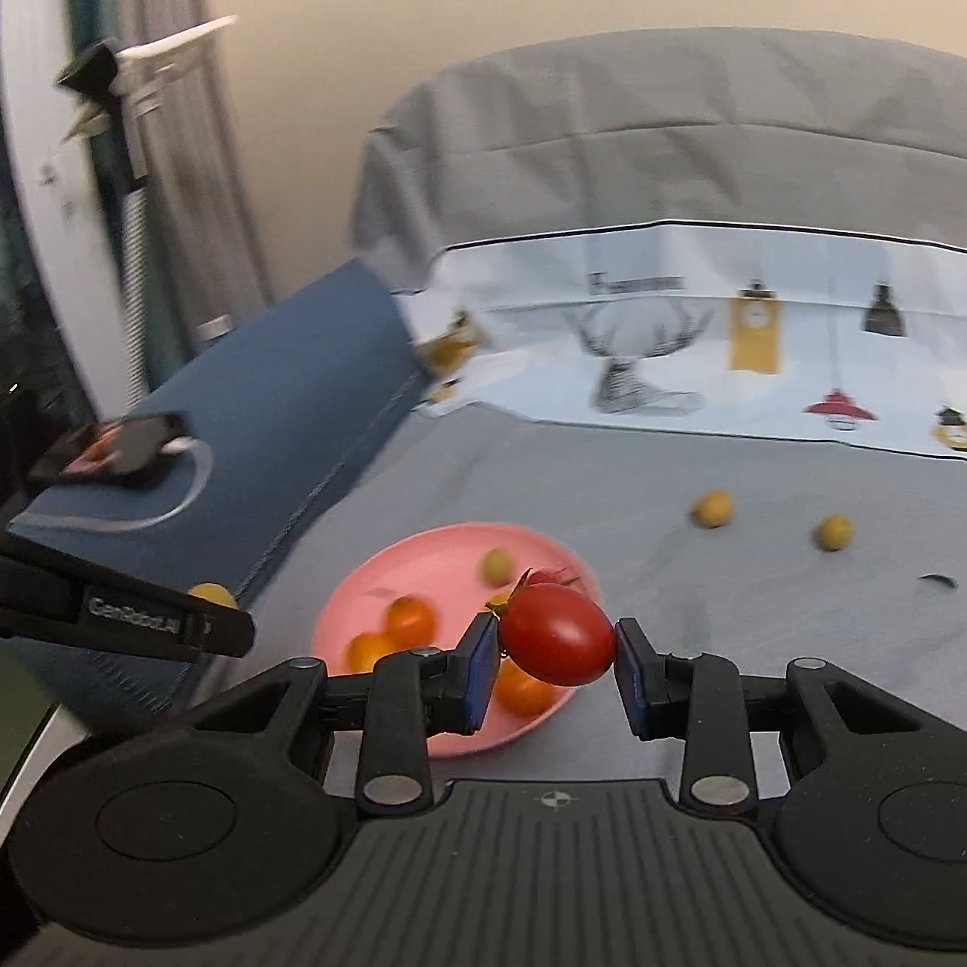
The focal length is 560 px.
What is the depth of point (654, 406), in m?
0.592
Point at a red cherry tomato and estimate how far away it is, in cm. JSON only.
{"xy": [556, 632], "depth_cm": 12.9}
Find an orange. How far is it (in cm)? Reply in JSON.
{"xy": [407, 616], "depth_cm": 36.0}
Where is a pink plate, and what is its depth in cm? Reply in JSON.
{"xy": [433, 565], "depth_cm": 42.7}
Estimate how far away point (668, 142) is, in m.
0.547
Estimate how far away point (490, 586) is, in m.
0.411
